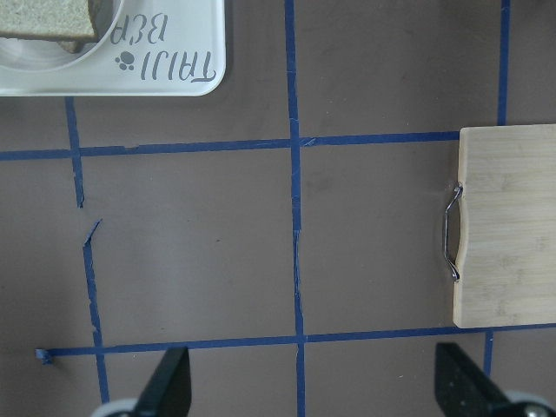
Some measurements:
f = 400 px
L/R of the bread at [68, 21] w.r.t. gripper = Left
the bread at [68, 21] forward separation from fingertips along the gripper's axis = 25.0 cm
vertical error from the gripper axis to the bread at [68, 21], wrist view = 21.1 cm up
